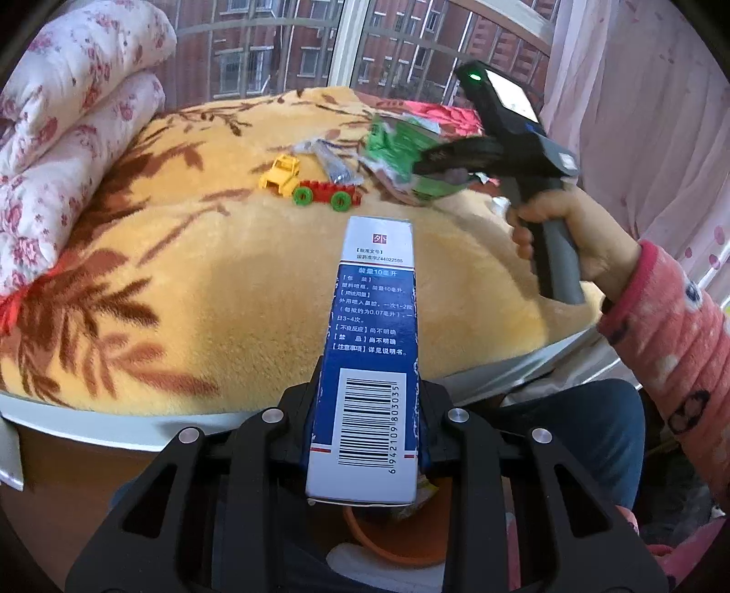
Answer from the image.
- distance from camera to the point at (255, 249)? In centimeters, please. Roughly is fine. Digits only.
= 20
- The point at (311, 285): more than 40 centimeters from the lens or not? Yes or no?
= no
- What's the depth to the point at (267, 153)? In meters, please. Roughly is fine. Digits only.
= 0.33
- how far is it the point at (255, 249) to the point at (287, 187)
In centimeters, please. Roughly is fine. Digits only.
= 11
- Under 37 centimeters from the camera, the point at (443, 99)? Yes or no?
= no
